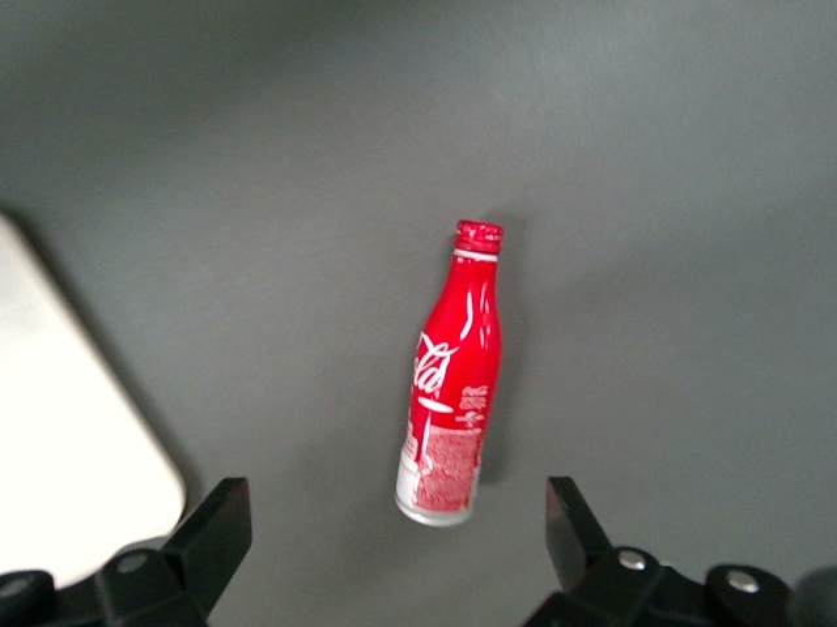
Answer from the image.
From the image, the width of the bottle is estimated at two inches.
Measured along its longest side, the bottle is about seven inches.
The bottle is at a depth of eleven inches.
